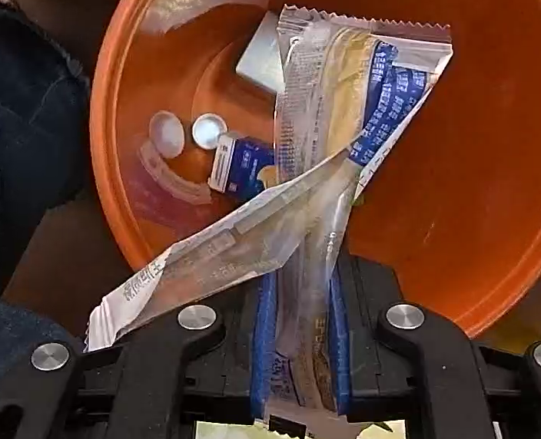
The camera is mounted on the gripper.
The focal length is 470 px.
How far is the spot at pixel (x=247, y=335) to the spot at pixel (x=115, y=190), in metres? Digits only.
Answer: 0.118
distance camera the orange bin at pixel (x=516, y=47)
I need it in metres. Digits only.
Answer: 0.232
what is distance of the spot at pixel (x=115, y=190) to the camera
I need it in metres. Digits only.
Answer: 0.182
Report the depth value at the spot at pixel (x=247, y=350). I need it in metres. Digits only.
Answer: 0.082
please estimate depth for the spot at pixel (x=53, y=368)
I need it in metres. Digits only.
Answer: 0.072
